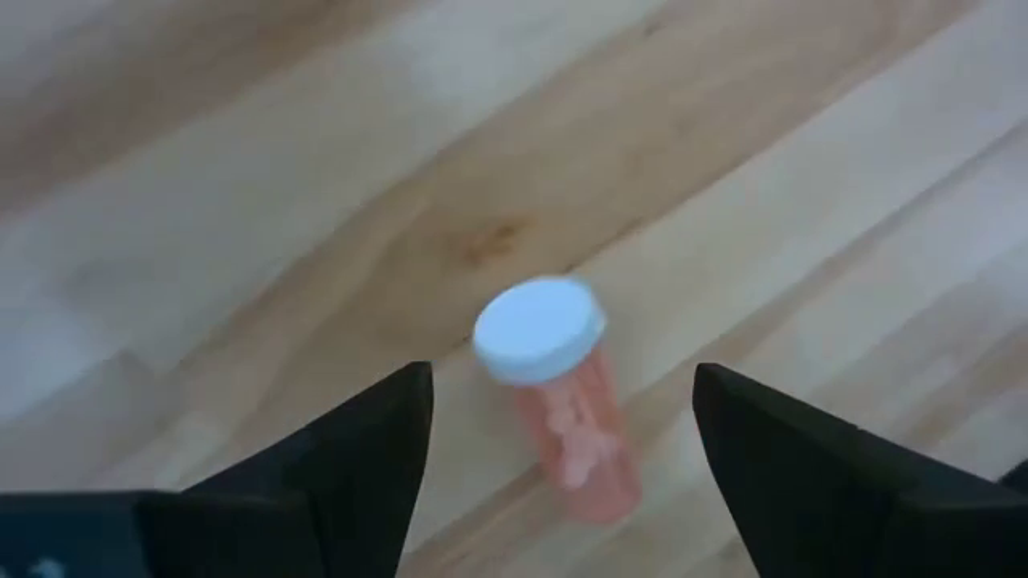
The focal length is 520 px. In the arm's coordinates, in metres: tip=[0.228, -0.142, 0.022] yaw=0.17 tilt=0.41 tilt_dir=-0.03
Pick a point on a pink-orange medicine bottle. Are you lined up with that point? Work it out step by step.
Pink-orange medicine bottle: at (540, 326)
Where the gripper would land: (553, 370)
Offset right in the image ≈ -0.002 m
Offset up in the image ≈ 0.008 m
Image right, in the arm's axes = (cos(yaw), sin(yaw)) = (cos(0.17), sin(0.17)) = (0.986, 0.169)
Image up, in the arm's axes = (-sin(yaw), cos(yaw)) = (-0.169, 0.986)
Move = offset right × image right + offset up × image up = -0.002 × (0.986, 0.169) + 0.008 × (-0.169, 0.986) = (-0.003, 0.008) m
Goal = tip + move = (0.228, -0.142) + (-0.003, 0.008) = (0.225, -0.134) m
Distance to move = √((-0.003)² + 0.008²) = 0.009 m
Lined up (within 0.02 m)? 0.009 < 0.02, so yes
